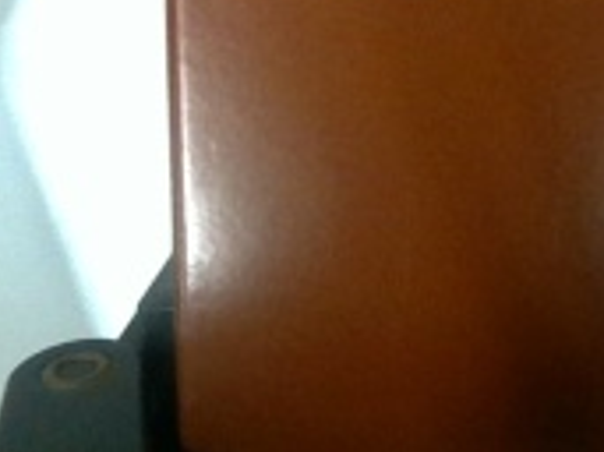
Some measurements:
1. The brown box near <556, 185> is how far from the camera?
Around 0.064 metres
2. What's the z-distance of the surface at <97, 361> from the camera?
Around 0.079 metres
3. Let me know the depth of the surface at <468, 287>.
Around 0.067 metres
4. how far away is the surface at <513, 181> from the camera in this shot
Around 0.065 metres
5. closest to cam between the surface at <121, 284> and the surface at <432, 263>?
The surface at <432, 263>
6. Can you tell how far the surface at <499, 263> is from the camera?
Around 0.066 metres
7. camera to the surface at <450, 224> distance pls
Around 0.066 metres
